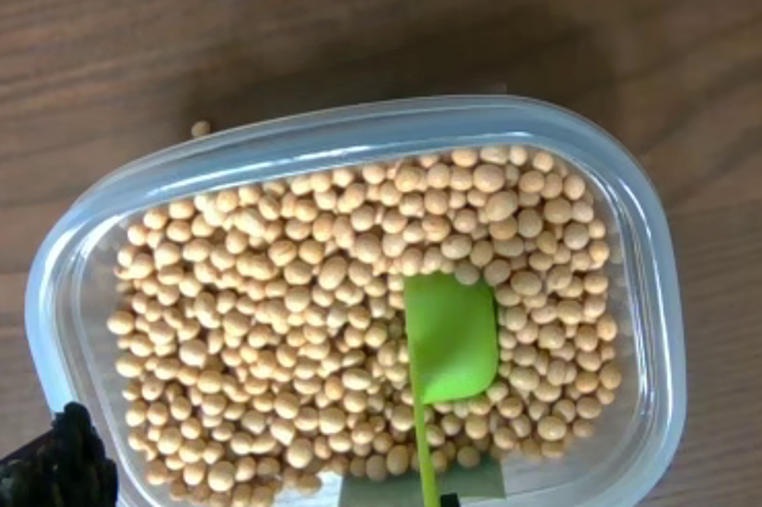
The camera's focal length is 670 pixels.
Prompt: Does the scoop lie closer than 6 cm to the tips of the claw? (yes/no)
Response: No.

